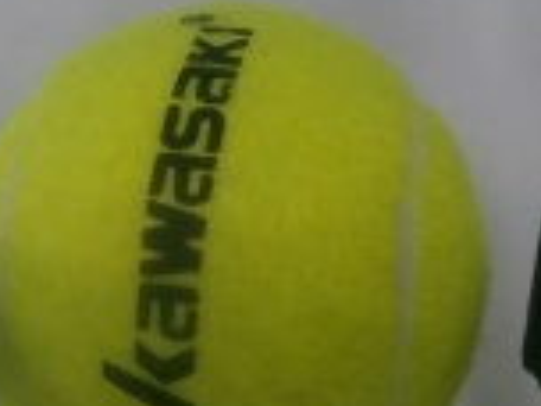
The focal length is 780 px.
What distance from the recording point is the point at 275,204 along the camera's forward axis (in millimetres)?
74

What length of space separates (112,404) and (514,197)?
107 millimetres

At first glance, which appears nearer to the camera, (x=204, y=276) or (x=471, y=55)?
(x=204, y=276)

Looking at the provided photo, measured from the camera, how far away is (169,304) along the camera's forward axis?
0.07 metres

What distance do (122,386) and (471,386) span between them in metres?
0.09

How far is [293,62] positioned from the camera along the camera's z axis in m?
0.08

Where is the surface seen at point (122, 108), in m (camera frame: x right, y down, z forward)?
(-0.015, -0.010, 0.078)

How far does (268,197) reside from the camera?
0.07 metres

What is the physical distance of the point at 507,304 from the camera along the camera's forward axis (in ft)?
0.50

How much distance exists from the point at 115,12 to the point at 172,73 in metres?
0.07

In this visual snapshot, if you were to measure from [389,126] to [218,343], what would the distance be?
2.9 cm

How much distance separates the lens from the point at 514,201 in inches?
6.22

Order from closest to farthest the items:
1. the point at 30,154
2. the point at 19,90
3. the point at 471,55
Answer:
the point at 30,154 < the point at 19,90 < the point at 471,55

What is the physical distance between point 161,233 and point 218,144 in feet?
0.03

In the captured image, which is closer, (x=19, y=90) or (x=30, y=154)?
(x=30, y=154)

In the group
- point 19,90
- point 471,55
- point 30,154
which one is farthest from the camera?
point 471,55

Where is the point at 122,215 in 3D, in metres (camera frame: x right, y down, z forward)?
(-0.014, 0.001, 0.073)

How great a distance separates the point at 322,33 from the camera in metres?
0.09

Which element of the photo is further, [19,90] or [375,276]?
[19,90]

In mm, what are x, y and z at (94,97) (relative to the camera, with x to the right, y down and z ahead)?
(-19, -11, 80)

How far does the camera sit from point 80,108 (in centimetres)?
8.0

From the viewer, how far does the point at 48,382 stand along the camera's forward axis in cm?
7.6
